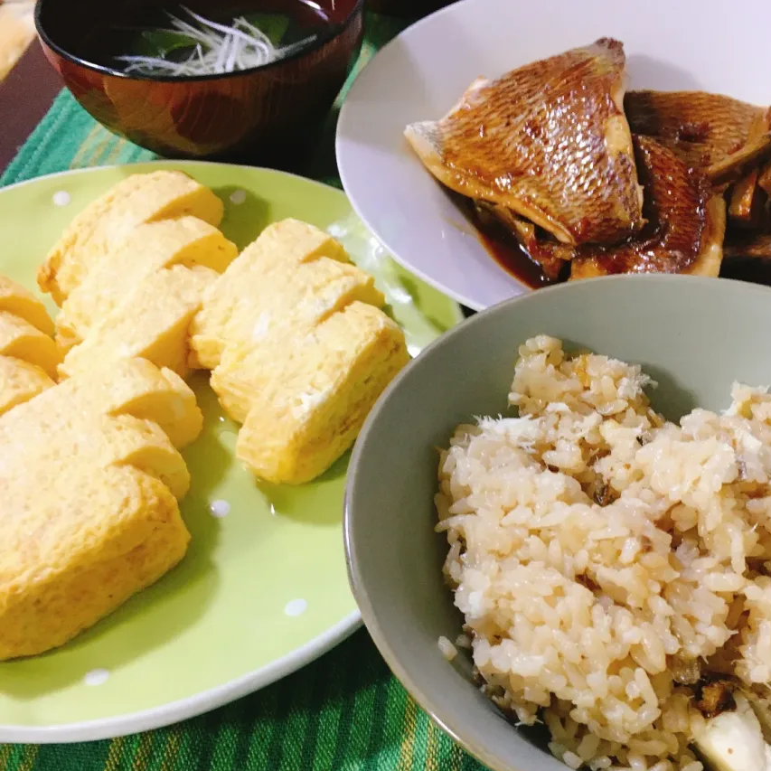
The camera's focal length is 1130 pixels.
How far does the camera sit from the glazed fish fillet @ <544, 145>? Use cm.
39.0 cm.

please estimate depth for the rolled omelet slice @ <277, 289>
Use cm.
35.4 cm.

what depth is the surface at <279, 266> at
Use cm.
36.0 cm.

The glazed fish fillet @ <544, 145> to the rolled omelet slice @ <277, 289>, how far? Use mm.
109 mm.

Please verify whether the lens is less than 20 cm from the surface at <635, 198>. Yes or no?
No.

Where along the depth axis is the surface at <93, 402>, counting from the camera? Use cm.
33.3 cm.

